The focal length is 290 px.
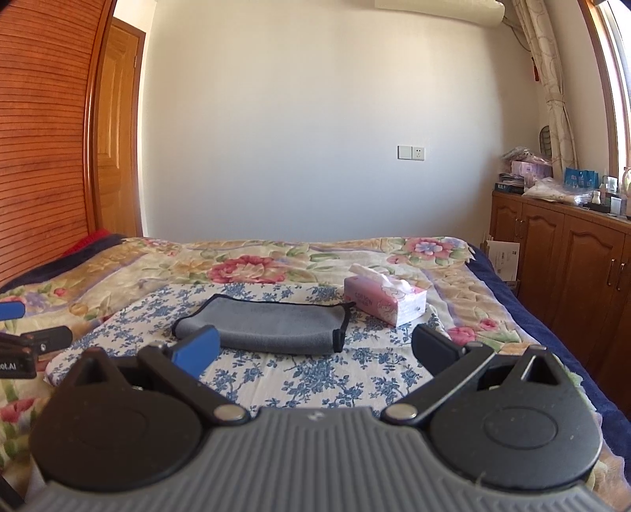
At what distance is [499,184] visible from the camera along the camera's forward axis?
1.548 metres

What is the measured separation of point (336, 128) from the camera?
1657 millimetres

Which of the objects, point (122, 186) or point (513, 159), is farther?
point (122, 186)

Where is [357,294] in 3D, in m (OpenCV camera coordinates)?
(0.082, 0.073, 0.580)

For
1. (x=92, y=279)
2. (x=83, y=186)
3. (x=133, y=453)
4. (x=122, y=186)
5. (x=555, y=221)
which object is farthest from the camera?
(x=122, y=186)

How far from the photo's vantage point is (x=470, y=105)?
150.4 cm

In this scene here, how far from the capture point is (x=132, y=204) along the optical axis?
5.878 ft

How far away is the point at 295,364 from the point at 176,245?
94.1 cm

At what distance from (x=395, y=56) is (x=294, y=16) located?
0.731 m

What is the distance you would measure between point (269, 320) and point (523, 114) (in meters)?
2.074

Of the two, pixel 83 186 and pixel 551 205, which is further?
pixel 551 205

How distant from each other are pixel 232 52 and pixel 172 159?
86.1cm

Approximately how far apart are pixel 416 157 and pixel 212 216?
138.1cm

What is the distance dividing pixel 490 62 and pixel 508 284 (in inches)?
58.22

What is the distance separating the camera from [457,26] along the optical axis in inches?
52.51

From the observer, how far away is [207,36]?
1.516 meters

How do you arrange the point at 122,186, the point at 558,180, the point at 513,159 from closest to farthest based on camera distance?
the point at 558,180 → the point at 513,159 → the point at 122,186

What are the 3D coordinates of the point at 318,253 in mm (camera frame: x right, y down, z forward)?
(4, -15, 1026)

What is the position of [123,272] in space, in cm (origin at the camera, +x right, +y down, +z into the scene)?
(-61.4, 4.7, 78.1)

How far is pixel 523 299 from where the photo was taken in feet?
4.178

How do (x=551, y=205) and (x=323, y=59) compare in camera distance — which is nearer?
(x=551, y=205)

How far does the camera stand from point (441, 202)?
1708 mm

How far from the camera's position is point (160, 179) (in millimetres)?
1851
